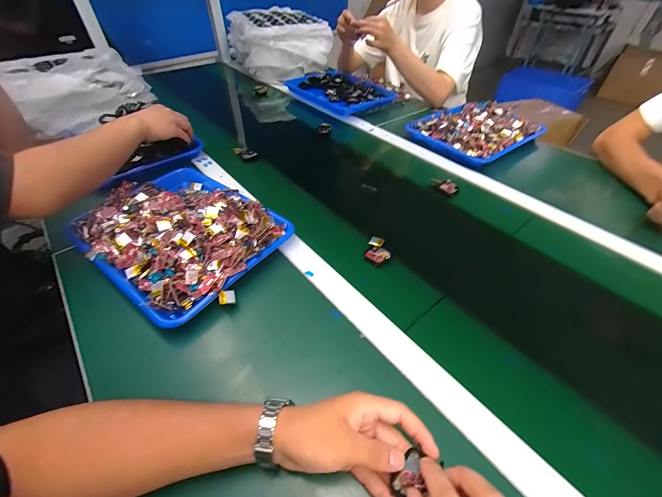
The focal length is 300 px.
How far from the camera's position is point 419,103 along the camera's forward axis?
952 mm

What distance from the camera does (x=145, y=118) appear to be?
0.569 m

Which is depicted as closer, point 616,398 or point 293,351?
point 293,351

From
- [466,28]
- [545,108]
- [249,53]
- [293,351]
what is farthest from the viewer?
[545,108]

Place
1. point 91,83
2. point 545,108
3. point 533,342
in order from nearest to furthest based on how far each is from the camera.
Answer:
point 91,83 < point 533,342 < point 545,108

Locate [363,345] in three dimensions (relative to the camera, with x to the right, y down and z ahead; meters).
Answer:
(0.043, 0.125, 0.387)

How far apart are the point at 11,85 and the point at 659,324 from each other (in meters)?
1.857

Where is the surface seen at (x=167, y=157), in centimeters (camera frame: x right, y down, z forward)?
(-35.2, -19.5, 64.5)

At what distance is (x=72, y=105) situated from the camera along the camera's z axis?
2.355ft

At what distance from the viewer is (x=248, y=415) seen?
0.274m

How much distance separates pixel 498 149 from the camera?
0.702 metres

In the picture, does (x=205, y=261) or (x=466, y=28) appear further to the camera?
(x=466, y=28)

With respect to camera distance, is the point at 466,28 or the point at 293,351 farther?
the point at 466,28

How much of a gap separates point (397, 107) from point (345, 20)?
27.8cm

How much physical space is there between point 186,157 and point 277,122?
60.0cm

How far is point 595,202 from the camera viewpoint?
24.15 inches

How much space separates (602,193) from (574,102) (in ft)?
6.495

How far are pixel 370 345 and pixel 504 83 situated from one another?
8.275ft

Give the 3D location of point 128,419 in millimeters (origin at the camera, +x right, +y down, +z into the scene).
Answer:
(-185, 156, 273)

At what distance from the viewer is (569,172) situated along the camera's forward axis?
26.78 inches

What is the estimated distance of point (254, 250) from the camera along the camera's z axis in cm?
45.8

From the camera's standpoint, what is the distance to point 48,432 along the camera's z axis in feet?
0.856

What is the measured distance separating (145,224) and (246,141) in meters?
1.114
